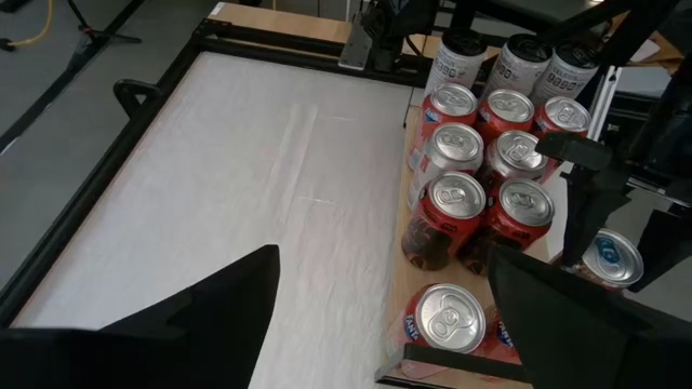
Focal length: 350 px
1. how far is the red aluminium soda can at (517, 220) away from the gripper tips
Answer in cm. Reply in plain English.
Distance from the fingertips to the red aluminium soda can at (517, 220): 26.4cm.
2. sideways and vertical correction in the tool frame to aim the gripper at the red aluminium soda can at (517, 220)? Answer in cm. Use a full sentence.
It's 14.7cm right and 7.7cm down.
